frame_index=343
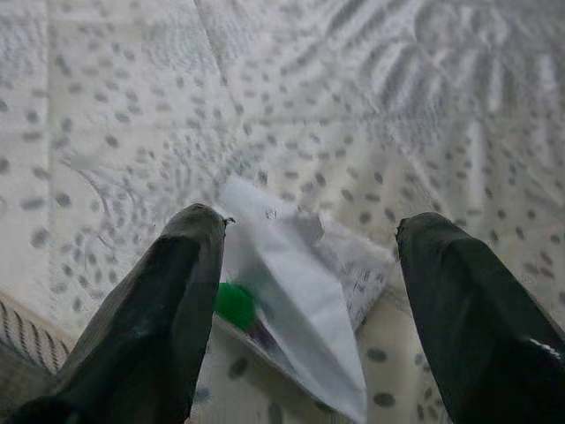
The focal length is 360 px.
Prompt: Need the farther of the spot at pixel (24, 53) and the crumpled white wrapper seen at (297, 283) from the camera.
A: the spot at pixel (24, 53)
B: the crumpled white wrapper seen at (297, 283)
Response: A: the spot at pixel (24, 53)

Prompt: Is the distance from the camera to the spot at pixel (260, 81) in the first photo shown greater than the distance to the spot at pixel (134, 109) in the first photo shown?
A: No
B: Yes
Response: B: Yes

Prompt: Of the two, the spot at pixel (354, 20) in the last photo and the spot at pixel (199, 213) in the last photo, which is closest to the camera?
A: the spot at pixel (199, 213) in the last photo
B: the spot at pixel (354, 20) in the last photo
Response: A: the spot at pixel (199, 213) in the last photo

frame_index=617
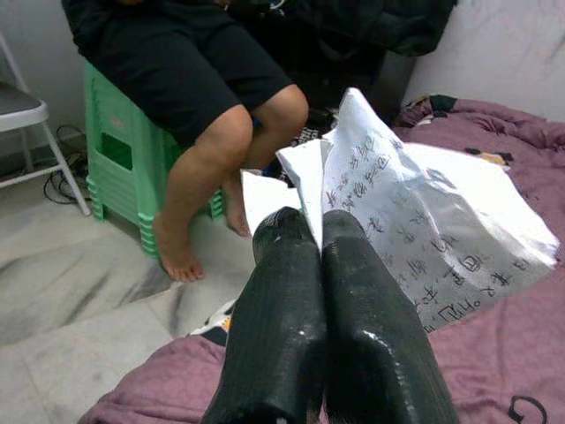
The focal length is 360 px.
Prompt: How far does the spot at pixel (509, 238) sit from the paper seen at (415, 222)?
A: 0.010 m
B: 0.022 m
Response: B: 0.022 m

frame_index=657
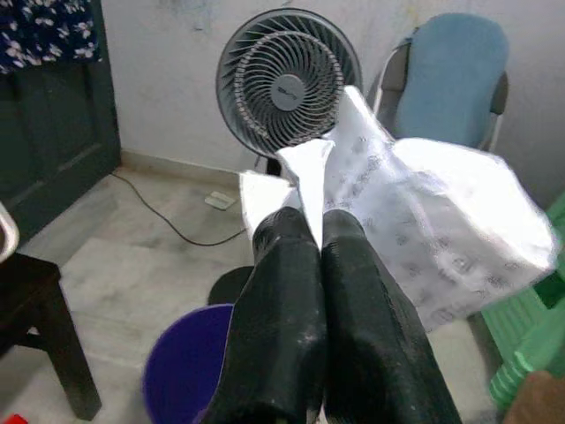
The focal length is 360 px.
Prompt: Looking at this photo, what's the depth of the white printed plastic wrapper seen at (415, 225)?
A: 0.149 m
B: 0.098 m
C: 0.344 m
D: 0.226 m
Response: B: 0.098 m

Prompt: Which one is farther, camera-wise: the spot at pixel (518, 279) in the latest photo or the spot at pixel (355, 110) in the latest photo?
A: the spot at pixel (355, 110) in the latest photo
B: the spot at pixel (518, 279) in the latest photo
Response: A: the spot at pixel (355, 110) in the latest photo

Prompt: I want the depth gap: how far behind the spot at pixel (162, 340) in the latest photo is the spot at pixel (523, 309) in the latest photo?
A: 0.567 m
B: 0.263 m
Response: B: 0.263 m

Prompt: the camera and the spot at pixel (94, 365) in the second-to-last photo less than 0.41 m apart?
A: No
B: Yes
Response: A: No

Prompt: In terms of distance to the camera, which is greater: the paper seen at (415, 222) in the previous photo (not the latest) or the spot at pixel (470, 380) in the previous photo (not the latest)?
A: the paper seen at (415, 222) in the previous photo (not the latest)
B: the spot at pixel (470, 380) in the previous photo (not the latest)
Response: B: the spot at pixel (470, 380) in the previous photo (not the latest)

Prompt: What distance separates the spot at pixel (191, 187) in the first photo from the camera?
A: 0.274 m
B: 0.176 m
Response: B: 0.176 m

